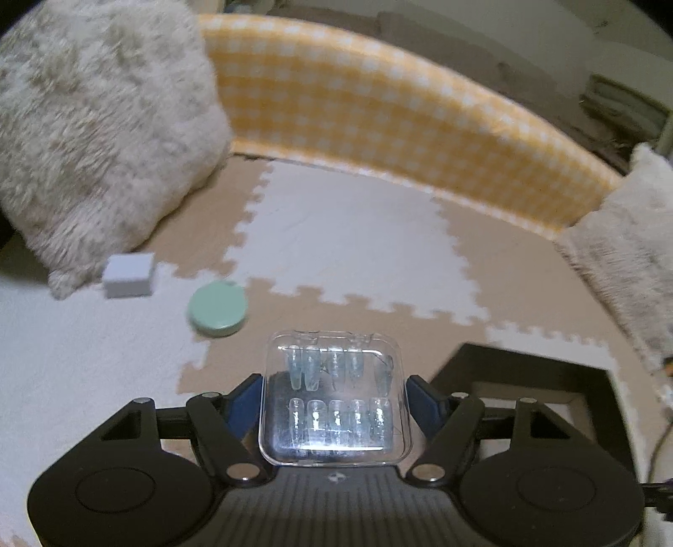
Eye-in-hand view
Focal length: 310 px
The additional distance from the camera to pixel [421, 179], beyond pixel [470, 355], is 11.8 in.
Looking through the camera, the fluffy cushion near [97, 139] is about 7.0 in away.
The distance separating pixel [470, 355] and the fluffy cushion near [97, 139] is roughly 13.8 in.
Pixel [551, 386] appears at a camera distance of 9.6 in.
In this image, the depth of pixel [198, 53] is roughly 10.5 in.
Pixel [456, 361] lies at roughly 7.9 in from the camera.
